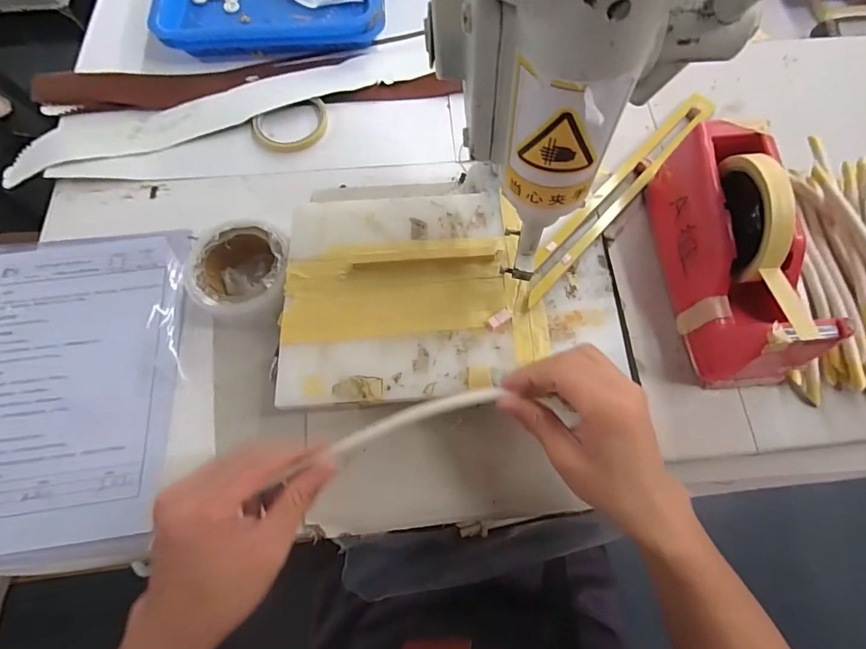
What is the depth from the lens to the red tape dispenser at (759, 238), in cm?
35.1
